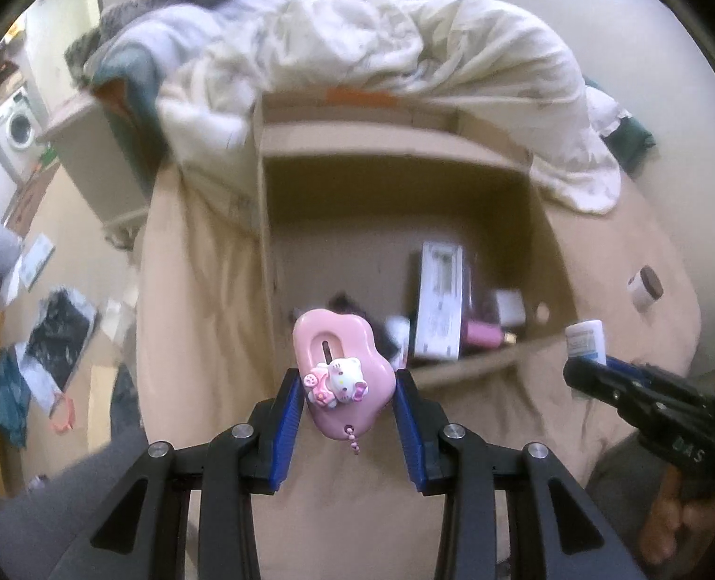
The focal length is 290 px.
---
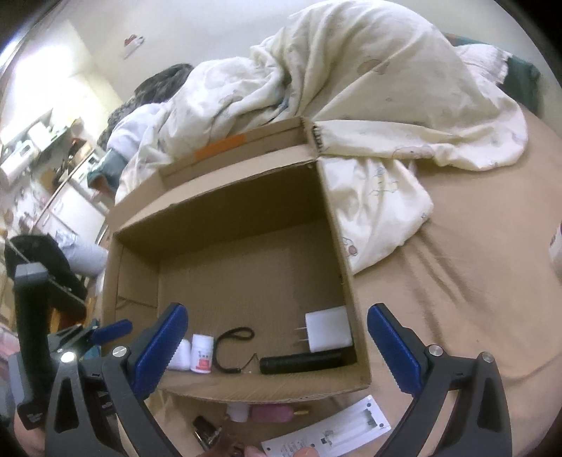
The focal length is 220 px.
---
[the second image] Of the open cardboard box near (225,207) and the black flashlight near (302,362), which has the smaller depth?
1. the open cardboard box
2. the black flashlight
2. the black flashlight
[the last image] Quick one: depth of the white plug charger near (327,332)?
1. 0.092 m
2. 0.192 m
2. 0.192 m
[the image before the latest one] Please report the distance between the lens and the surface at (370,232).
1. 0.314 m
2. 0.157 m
1. 0.314 m
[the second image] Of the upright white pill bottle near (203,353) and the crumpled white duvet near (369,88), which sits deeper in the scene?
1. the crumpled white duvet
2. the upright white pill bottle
1. the crumpled white duvet
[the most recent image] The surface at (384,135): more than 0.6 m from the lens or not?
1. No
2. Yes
1. No
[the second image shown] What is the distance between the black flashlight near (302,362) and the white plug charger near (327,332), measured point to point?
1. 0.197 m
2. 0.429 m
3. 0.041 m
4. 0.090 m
3. 0.041 m
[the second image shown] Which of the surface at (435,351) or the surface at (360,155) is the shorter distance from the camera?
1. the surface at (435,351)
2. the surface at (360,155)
1. the surface at (435,351)
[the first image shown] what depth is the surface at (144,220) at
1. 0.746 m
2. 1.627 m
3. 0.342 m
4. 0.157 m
1. 0.746 m
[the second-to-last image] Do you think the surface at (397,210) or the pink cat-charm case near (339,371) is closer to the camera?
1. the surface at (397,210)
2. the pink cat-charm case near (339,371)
2. the pink cat-charm case near (339,371)
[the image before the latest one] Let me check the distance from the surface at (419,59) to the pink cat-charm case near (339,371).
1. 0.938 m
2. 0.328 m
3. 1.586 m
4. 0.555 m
4. 0.555 m
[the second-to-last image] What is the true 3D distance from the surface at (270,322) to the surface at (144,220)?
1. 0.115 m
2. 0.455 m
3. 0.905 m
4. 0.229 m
3. 0.905 m
